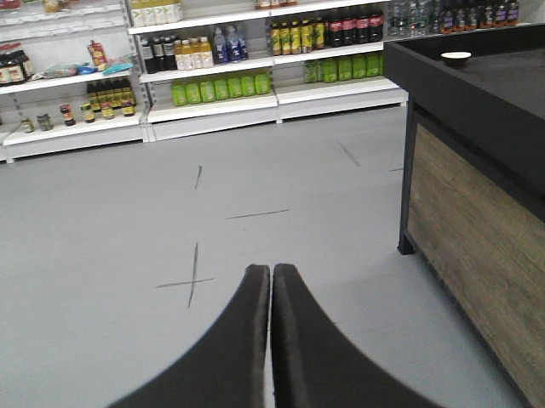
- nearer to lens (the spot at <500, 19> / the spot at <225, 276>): spot at <225, 276>
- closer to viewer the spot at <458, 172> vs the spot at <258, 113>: spot at <458, 172>
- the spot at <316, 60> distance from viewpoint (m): 3.15
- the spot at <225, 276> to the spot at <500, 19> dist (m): 2.66
